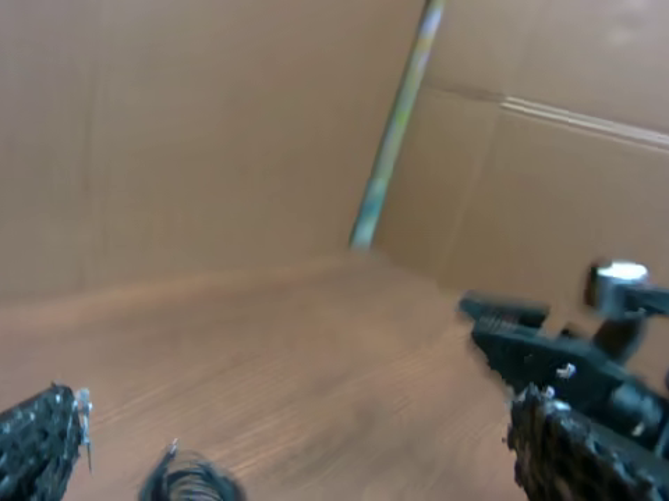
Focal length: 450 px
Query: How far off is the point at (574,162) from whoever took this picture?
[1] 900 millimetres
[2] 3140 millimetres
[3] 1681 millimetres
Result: [1]
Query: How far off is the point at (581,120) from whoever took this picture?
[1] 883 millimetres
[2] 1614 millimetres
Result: [1]
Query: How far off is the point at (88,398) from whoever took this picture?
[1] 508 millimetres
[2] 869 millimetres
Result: [1]
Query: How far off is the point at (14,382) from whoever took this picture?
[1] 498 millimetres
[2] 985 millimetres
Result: [1]
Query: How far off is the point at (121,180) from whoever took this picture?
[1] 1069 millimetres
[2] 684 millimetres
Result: [2]
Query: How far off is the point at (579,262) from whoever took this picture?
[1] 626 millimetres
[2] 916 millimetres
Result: [2]
